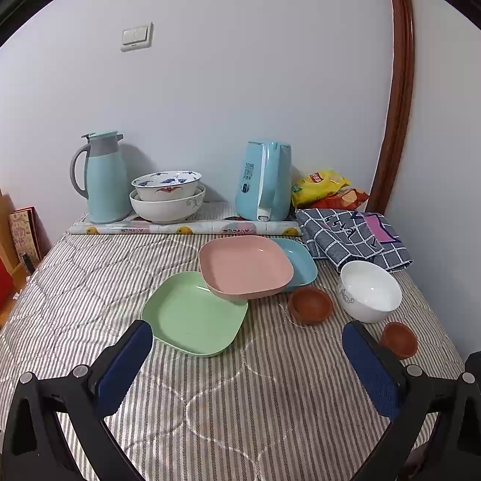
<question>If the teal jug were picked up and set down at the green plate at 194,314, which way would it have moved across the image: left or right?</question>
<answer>right</answer>
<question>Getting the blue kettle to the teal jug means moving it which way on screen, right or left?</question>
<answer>left</answer>
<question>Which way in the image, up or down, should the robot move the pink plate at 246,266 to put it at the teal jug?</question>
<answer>up</answer>
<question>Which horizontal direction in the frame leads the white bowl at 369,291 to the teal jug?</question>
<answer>left</answer>
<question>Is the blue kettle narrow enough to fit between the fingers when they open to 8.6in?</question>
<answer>yes</answer>
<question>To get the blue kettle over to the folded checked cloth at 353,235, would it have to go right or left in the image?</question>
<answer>right</answer>
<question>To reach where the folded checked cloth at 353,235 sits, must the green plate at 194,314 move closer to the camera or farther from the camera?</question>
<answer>farther</answer>
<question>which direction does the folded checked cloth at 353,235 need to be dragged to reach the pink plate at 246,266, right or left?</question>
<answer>left</answer>
